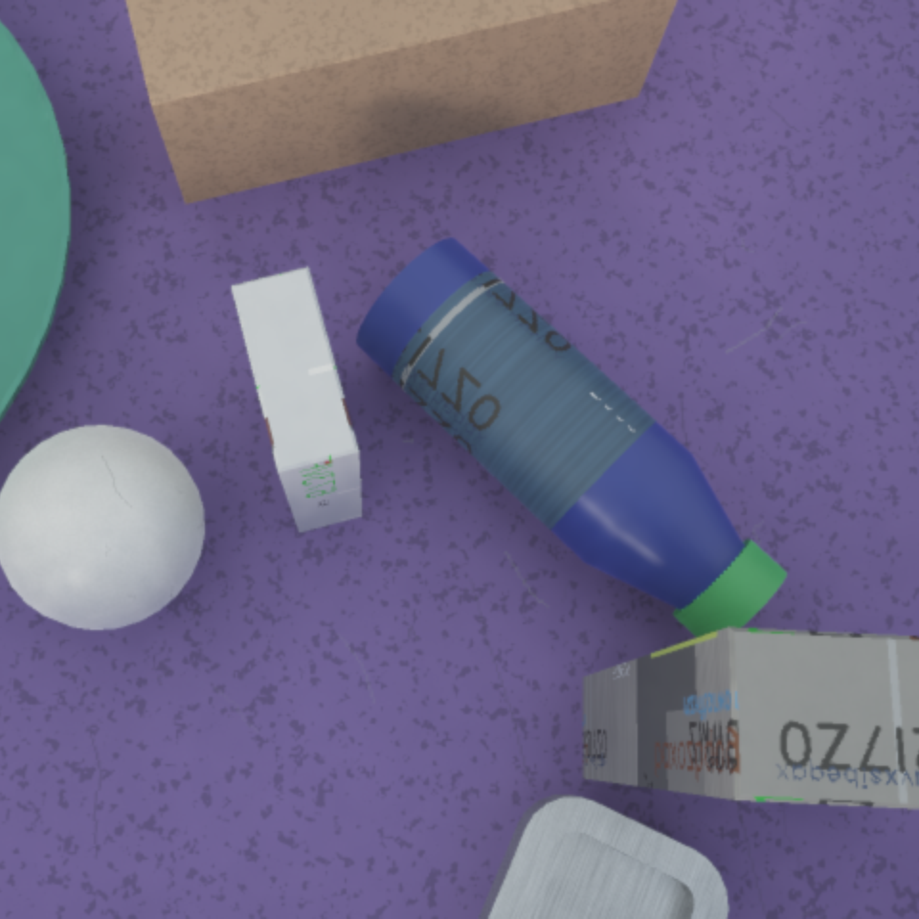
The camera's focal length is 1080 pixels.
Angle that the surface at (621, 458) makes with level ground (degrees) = 1
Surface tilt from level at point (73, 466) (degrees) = 23
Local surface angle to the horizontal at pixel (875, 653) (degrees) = 0
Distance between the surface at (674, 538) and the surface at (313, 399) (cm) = 10.5
